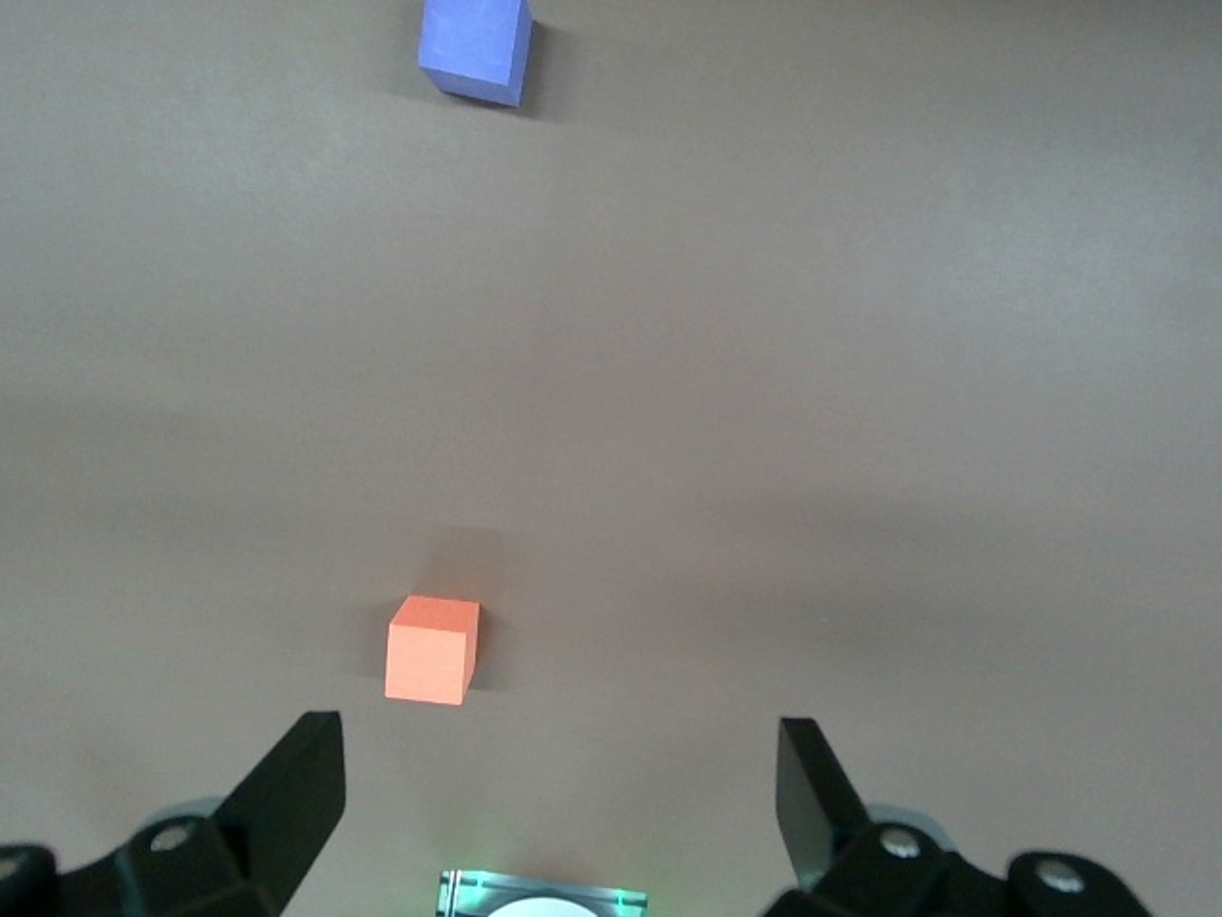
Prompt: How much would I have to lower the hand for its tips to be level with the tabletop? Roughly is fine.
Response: 17 inches

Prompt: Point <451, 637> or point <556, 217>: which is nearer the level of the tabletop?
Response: point <556, 217>

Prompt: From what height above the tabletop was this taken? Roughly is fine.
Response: 23 inches

